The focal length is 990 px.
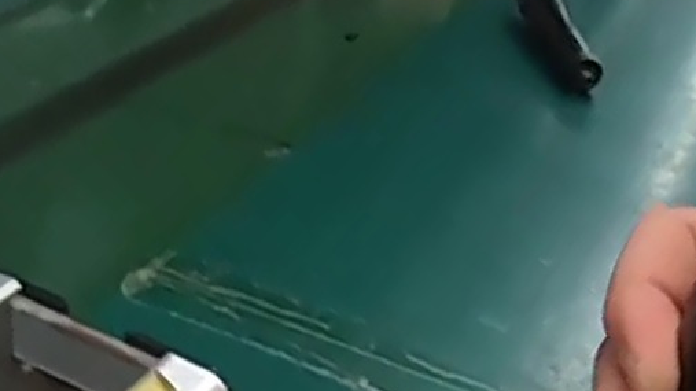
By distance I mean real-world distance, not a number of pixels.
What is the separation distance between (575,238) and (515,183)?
0.086 m

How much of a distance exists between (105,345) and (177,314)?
9.62 inches

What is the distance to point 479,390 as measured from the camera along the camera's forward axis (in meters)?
0.539

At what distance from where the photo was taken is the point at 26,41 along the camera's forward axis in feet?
3.729

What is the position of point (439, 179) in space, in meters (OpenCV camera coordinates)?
(0.105, -0.019, 1.138)

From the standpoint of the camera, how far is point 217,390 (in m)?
0.309

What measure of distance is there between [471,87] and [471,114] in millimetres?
31

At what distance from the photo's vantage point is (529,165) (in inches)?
40.64

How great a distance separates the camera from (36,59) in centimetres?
115.4

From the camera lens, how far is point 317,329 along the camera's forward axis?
569 millimetres

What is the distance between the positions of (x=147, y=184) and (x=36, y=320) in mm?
1078

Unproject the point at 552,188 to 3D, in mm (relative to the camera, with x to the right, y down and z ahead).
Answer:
(211, -7, 1027)

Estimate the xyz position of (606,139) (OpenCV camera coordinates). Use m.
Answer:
(0.243, -0.053, 0.939)

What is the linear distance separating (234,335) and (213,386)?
0.822 feet

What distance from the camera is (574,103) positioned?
36.55 inches

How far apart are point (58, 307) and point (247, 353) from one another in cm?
22.3

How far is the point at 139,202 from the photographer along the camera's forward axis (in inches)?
55.09

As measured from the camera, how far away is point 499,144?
3.450 ft
